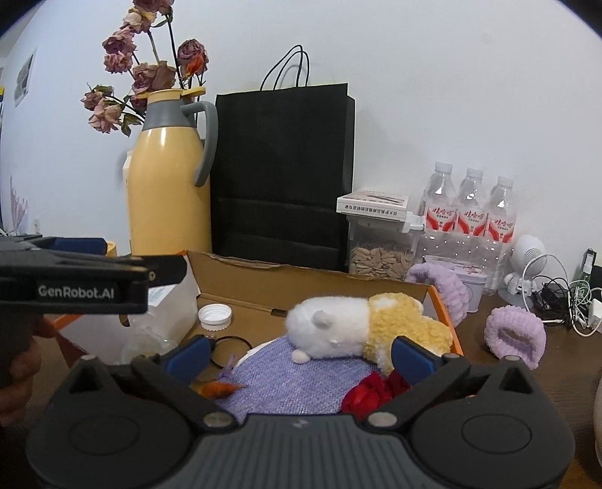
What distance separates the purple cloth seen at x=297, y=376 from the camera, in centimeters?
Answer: 21.1 centimeters
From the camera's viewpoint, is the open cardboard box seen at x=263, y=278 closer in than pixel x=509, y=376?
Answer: no
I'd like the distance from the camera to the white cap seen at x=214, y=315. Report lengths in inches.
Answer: 12.7 inches
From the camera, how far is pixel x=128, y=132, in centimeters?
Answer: 44.1 centimeters
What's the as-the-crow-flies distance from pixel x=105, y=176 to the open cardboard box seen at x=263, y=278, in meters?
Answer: 0.765 meters
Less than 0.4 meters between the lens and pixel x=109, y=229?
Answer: no
